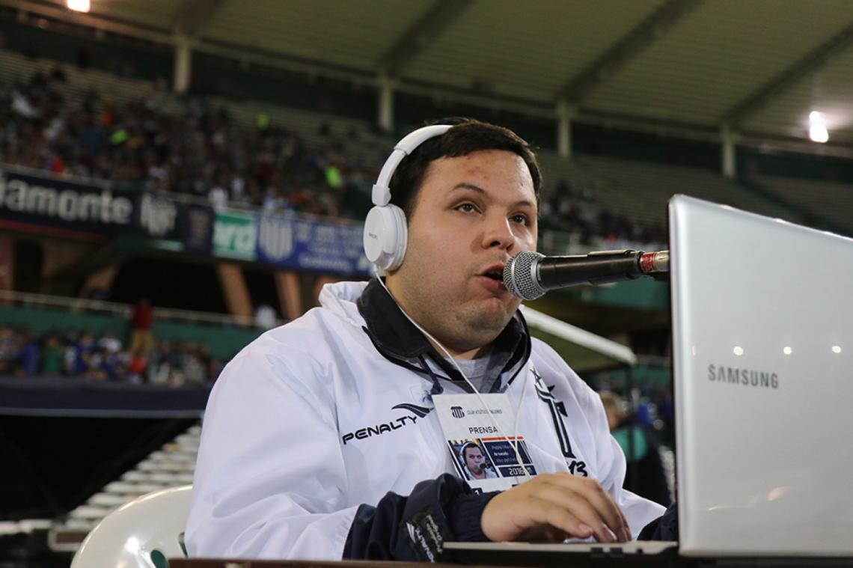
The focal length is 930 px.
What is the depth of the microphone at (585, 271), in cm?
114.5
